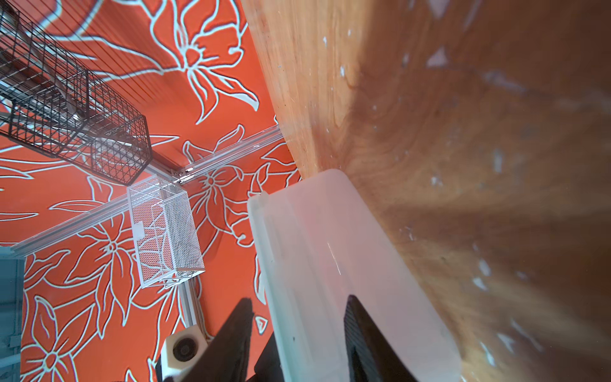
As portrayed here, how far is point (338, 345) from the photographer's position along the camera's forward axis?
0.095m

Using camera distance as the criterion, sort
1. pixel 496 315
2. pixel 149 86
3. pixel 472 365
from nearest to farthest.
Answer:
1. pixel 496 315
2. pixel 472 365
3. pixel 149 86

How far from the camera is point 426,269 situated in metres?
0.095

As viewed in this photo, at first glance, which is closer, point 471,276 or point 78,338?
point 471,276

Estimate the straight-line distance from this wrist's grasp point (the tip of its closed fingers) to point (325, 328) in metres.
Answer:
0.016

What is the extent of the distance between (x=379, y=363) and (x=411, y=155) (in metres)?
0.060

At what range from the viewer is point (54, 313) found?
2.092 ft

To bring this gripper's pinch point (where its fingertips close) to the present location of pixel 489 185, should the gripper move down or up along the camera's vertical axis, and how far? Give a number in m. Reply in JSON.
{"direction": "up", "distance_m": 0.051}

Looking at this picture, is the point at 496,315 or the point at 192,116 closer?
the point at 496,315

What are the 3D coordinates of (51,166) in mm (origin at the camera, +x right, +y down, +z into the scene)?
(-586, -42, 505)

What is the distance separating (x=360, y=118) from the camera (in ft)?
0.326

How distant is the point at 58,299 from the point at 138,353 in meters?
0.317

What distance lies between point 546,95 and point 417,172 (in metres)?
0.041

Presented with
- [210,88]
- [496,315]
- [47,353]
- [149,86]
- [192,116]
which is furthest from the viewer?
[47,353]

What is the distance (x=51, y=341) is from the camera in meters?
0.614

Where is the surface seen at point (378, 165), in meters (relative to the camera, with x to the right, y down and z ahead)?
(0.038, -0.009, 0.101)

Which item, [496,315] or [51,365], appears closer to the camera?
[496,315]

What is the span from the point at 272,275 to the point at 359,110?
8.7cm

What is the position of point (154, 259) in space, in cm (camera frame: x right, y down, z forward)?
(-33.8, 16.0, 49.9)

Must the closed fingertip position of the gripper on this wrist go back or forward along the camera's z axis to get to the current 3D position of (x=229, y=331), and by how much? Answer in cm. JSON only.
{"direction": "back", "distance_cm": 2.2}

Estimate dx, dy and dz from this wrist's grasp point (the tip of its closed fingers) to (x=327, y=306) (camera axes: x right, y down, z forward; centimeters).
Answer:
(1.3, 0.3, 0.8)

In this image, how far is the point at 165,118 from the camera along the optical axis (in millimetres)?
527

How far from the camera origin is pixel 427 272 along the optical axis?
96 mm

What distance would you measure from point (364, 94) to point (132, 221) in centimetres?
62.6

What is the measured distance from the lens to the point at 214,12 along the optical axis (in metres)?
0.385

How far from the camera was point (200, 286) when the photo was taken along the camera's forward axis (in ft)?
2.041

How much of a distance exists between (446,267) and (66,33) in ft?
1.789
